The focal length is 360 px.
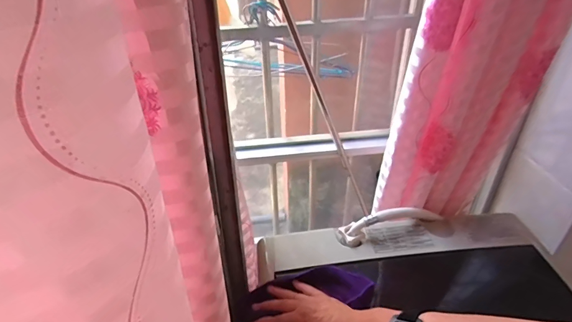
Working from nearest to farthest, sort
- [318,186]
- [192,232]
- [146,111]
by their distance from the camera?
[146,111] < [192,232] < [318,186]

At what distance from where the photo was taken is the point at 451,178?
0.658 meters

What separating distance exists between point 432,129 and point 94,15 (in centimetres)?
54.2

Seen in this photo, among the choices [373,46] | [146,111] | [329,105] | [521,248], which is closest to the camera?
[146,111]

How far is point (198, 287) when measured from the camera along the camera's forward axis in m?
0.347

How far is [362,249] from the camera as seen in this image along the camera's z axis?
1.951 ft

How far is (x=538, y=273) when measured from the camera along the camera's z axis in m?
0.557

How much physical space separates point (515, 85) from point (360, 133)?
0.315 metres

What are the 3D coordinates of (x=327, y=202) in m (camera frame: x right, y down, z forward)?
(0.178, 0.178, 1.550)

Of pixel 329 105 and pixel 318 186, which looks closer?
pixel 329 105

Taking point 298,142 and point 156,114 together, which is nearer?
point 156,114

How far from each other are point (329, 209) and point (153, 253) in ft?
4.595

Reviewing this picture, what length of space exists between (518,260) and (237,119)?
2.459m

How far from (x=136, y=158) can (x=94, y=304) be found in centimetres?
7.1

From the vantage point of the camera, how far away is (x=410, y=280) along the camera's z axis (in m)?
0.577

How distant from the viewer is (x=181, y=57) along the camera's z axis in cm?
26.4

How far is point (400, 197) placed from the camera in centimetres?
67.5

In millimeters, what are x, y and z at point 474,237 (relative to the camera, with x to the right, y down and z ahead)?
(319, 130, 607)

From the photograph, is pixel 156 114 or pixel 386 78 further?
pixel 386 78

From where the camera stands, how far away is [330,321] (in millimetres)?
444

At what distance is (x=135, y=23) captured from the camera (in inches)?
9.18

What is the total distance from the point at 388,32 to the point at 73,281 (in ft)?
2.373

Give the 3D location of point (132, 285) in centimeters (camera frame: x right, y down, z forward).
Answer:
(-7.8, 6.3, 18.2)
